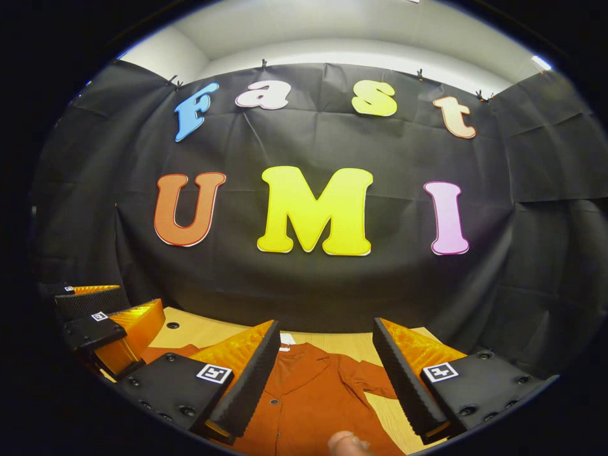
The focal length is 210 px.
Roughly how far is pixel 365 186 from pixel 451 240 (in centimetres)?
40.9

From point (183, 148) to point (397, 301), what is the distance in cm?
110.3

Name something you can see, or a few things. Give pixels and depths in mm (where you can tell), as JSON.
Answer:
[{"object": "garment", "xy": [306, 396]}, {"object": "wooden table", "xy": [199, 332], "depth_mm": 600}]

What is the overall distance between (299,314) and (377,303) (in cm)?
28.4

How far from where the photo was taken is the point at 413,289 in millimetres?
635

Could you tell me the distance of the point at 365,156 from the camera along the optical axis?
66.2 centimetres

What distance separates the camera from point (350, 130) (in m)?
0.672

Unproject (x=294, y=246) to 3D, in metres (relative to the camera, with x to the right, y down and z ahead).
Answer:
(-0.031, 0.069, 0.669)

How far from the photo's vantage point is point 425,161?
25.27 inches

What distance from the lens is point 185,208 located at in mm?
693

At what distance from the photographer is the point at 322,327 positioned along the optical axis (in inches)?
26.94

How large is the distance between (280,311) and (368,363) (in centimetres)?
37.1

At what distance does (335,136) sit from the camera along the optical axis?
67.5 cm

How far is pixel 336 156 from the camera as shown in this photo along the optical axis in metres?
0.672

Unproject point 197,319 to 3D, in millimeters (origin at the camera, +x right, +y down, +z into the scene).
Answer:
(-460, 423, 692)
